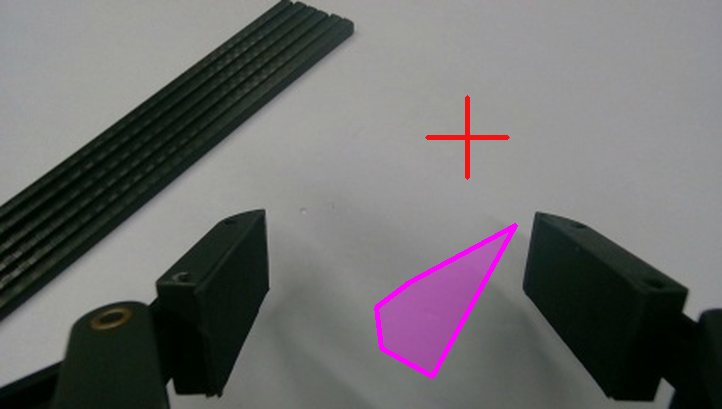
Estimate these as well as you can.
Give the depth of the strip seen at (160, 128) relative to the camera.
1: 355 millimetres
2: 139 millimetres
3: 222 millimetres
2
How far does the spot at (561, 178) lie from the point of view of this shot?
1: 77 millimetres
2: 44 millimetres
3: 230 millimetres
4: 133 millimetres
4
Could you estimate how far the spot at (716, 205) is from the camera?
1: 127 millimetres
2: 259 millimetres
1
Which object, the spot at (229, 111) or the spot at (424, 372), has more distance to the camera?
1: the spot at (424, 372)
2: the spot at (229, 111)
2
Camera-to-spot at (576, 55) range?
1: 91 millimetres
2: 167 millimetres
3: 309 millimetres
2
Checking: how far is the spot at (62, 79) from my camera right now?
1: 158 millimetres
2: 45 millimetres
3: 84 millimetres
1
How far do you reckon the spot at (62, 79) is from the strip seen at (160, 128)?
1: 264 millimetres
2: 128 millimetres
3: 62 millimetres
3
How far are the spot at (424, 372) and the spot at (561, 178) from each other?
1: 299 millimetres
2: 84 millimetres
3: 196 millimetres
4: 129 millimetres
2
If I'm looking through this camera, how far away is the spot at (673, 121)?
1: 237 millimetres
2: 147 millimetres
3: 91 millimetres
2
